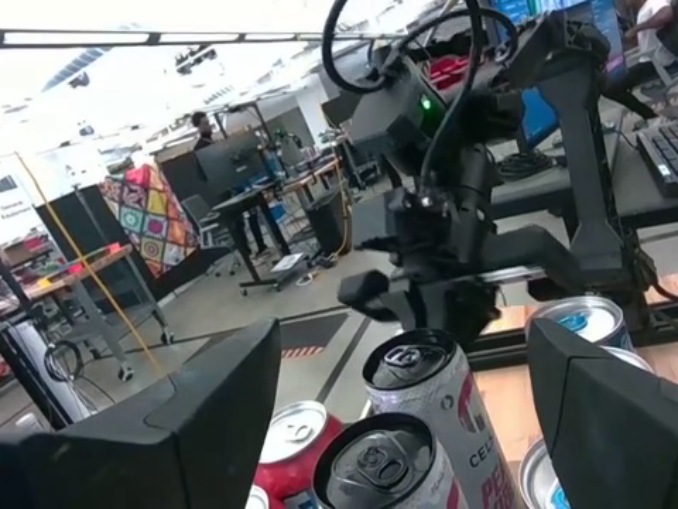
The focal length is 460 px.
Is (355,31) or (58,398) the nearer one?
(58,398)

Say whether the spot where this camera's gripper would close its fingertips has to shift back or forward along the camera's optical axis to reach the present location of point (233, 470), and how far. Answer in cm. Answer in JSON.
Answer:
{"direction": "back", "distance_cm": 3.2}

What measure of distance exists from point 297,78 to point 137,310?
125.25 inches

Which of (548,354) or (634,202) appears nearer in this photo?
(548,354)

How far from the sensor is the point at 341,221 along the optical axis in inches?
184.43

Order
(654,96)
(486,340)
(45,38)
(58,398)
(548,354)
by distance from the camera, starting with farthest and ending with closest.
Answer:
(654,96) > (58,398) > (45,38) > (486,340) > (548,354)

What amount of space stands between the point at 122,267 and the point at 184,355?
1.14 meters

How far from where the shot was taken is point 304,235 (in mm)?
5133

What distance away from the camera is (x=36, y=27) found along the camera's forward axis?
8.810ft

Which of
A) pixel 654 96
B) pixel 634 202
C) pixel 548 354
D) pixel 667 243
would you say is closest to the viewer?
pixel 548 354

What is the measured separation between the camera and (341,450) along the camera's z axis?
200 mm

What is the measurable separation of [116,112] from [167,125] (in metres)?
0.53

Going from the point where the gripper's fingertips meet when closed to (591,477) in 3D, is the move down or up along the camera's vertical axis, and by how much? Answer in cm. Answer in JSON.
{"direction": "down", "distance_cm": 1.8}

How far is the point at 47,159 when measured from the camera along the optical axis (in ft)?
15.41

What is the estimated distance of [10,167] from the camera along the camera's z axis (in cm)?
448.0

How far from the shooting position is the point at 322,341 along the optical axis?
3040 mm

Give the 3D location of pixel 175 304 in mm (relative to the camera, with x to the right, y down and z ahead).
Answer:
(-1866, 576, 5306)

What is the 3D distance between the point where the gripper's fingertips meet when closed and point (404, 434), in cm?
10.1

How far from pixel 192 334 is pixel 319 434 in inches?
163.38

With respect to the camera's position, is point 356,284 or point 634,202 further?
point 634,202

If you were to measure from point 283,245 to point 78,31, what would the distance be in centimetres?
258.6

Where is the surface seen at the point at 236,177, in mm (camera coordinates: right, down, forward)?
(-943, -711, 4278)

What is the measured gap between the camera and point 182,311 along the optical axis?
4962mm

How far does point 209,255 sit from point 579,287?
5.89 meters

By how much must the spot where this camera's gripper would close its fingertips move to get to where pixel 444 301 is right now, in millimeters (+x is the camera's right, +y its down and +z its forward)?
(56, 11, 194)

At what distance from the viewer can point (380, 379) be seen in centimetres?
22.3

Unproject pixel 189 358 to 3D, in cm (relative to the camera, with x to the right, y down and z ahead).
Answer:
(-116.9, 81.8, 362.9)
